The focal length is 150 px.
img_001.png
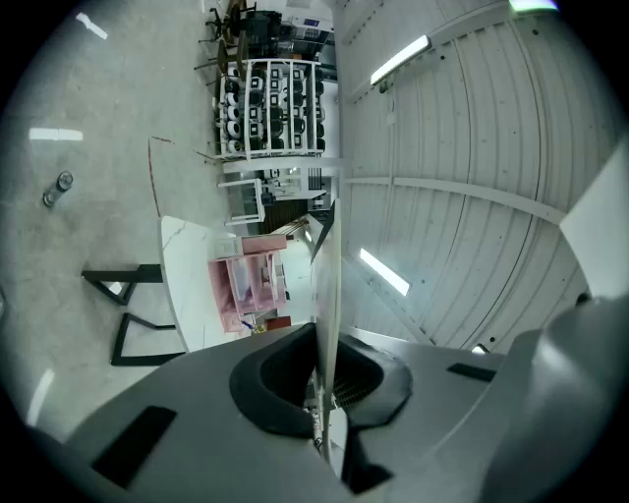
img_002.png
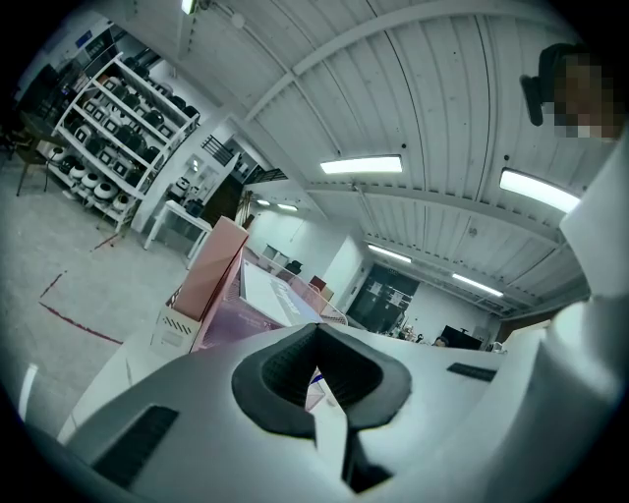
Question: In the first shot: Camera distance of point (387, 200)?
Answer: 2.26 m

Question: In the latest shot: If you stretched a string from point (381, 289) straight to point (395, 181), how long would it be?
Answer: 3.38 m

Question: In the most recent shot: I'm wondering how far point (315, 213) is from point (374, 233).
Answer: 1.95 m

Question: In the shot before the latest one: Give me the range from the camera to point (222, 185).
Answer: 2.30 m

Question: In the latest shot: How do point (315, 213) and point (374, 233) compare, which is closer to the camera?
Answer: point (374, 233)

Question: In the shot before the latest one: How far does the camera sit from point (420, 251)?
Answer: 1.84 m

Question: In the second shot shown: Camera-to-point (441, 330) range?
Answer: 3.10 m

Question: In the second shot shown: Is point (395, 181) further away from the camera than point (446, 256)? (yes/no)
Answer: no

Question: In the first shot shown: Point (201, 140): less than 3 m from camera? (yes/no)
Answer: yes

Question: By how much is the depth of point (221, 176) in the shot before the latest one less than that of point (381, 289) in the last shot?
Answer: 1.95 m

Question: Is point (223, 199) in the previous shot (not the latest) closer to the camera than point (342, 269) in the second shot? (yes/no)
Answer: yes

